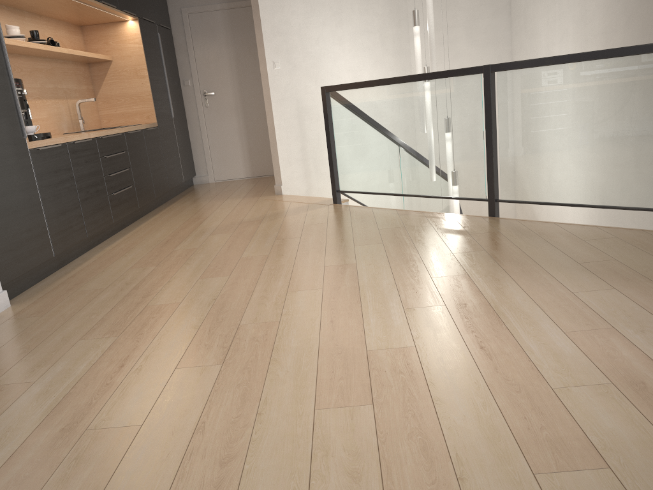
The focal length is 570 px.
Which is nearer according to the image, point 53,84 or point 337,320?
point 337,320

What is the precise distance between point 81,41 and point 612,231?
5.20 meters

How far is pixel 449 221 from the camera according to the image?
3885 mm

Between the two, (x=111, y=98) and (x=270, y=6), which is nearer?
(x=270, y=6)

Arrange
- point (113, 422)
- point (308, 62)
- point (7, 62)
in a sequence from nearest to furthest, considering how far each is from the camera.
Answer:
point (113, 422)
point (7, 62)
point (308, 62)

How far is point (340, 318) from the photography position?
242 cm

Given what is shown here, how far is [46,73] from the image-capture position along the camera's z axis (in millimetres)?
4955

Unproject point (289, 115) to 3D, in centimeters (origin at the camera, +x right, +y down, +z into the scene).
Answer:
(-38, -131, 572)

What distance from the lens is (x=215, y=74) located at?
702 centimetres

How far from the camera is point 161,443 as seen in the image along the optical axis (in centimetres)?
165

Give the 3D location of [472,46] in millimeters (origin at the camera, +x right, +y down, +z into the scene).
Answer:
(1784, -2421, 6893)

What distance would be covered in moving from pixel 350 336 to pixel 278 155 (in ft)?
12.2

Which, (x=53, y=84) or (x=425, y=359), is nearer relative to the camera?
(x=425, y=359)

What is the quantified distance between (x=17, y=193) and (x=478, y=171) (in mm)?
2924

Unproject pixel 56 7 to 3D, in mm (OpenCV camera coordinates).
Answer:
(-2244, -1974, 4700)

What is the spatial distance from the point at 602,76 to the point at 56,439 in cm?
318

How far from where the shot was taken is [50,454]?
1.66 meters

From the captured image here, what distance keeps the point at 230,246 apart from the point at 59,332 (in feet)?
4.70

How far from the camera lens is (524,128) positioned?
11.7 ft

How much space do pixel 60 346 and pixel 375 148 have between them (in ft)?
9.33

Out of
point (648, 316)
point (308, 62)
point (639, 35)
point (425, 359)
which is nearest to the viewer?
point (425, 359)

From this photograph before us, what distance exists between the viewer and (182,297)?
9.60 ft

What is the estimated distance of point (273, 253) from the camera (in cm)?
358
